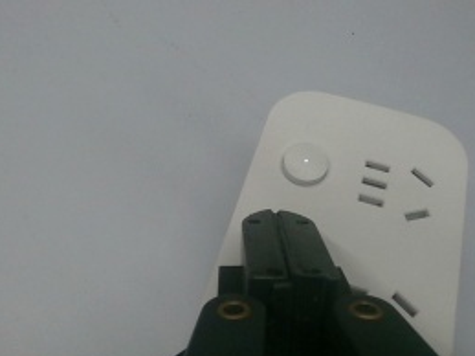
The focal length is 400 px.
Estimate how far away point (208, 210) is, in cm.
15.6
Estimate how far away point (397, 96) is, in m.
0.183
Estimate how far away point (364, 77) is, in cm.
18.7
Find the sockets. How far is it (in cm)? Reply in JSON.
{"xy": [395, 189], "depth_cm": 12.5}
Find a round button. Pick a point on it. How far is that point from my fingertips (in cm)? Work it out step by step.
Where the fingertips would meet: pixel (262, 243), depth ≈ 11.2 cm
Round button: pixel (305, 164), depth ≈ 12.7 cm
Forward = object depth - fingertip depth = 12.7 - 11.2 = 1.5 cm
Right of the fingertips ≈ 1.5 cm
Down from the fingertips ≈ -2.4 cm
Distance = sqrt(forward^2 + right^2 + down^2) = sqrt(1.5^2 + 1.5^2 + (-2.4)^2) = 3.2 cm
